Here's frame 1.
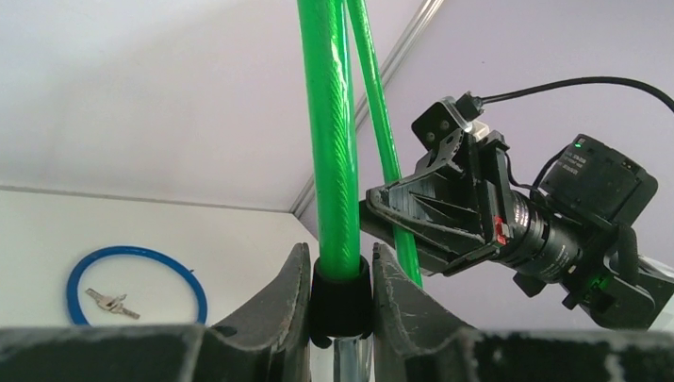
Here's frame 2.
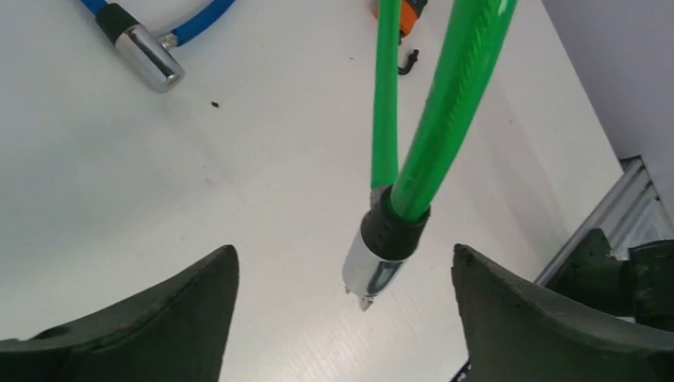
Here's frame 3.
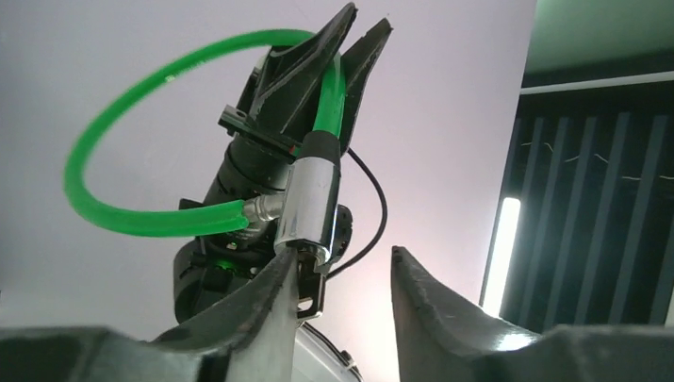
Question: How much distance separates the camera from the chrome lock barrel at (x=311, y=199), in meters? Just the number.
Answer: 0.150

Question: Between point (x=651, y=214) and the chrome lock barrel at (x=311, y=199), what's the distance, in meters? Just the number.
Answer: 1.925

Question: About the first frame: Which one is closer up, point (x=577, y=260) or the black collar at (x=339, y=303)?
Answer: black collar at (x=339, y=303)

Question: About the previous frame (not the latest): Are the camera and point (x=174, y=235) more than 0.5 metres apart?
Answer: no

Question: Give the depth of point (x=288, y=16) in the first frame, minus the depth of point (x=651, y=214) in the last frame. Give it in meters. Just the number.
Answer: -0.858

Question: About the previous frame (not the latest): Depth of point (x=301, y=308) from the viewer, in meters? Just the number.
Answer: 0.310

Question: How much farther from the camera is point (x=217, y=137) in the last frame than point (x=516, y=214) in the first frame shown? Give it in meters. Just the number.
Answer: 0.385

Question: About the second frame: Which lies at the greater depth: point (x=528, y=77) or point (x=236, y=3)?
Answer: point (x=528, y=77)

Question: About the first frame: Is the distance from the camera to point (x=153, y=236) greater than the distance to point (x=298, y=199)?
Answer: no

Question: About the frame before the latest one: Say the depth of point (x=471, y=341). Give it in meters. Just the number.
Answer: 0.123

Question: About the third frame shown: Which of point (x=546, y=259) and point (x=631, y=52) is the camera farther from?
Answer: point (x=546, y=259)

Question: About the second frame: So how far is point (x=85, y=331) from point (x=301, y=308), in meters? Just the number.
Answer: 0.246

